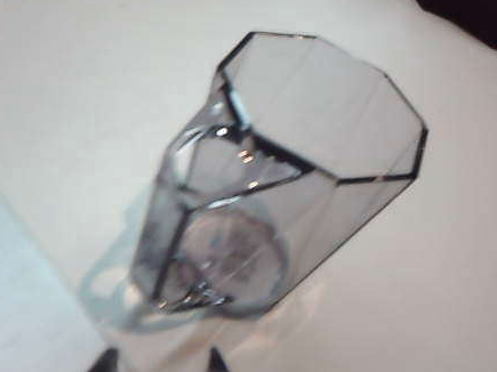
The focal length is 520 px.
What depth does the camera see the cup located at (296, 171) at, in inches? 6.3 inches
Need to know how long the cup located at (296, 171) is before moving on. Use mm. 124 millimeters
